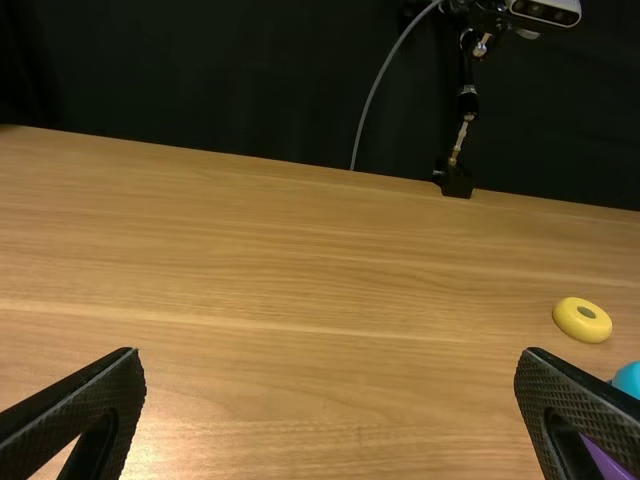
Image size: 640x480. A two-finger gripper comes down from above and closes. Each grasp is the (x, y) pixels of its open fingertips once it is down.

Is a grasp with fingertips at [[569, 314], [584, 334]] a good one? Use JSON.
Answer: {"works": false, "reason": "too_narrow"}

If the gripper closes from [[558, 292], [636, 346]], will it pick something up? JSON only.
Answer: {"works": false, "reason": "slips"}

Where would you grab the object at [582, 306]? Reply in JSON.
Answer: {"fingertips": [[542, 304], [617, 347]]}

